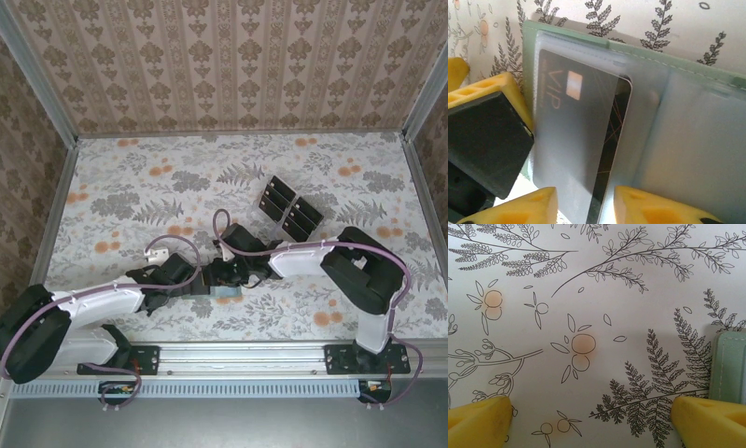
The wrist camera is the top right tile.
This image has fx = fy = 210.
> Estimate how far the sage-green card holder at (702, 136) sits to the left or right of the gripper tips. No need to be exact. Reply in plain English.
The horizontal offset in the image from the tool tip to the sage-green card holder at (702, 136) is 36 mm right.
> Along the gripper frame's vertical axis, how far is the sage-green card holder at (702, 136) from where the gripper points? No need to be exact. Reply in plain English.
The up/down offset of the sage-green card holder at (702, 136) from the tool axis, in the gripper's own frame, is 37 mm up.
